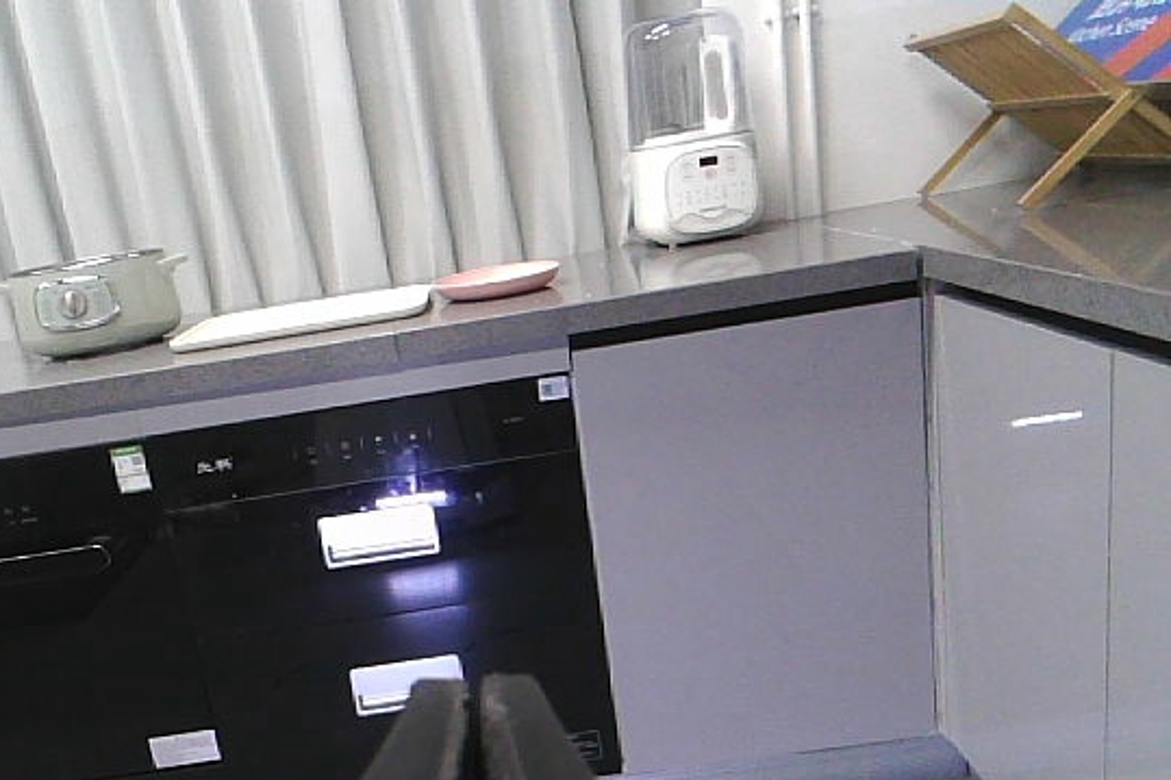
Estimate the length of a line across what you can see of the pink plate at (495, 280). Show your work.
Real size ≈ 17.3 cm
Edge pixels: (440, 290), (556, 271)
Size in pixels = √((556 - 440)² + (290 - 271)²) = 118 px
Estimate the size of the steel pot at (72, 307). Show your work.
Real size ≈ 24.0 cm
Edge pixels: (14, 317), (175, 290)
Size in pixels = √((175 - 14)² + (317 - 290)²) = 163 px
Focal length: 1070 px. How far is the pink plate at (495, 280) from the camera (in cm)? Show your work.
Depth = focal length · real size / size in pixels = 1070 · 17.3 / 118 = 156.9 cm
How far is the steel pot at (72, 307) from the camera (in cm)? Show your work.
Depth = focal length · real size / size in pixels = 1070 · 24.0 / 163 = 157.5 cm
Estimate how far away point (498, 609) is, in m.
1.567
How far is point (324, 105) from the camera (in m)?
1.936
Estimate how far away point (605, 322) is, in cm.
142.2
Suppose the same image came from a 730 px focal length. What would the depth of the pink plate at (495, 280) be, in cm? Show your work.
Depth = focal length · real size / size in pixels = 730 · 17.3 / 118 = 107.0 cm
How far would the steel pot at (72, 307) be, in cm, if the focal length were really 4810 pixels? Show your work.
Depth = focal length · real size / size in pixels = 4810 · 24.0 / 163 = 708.2 cm
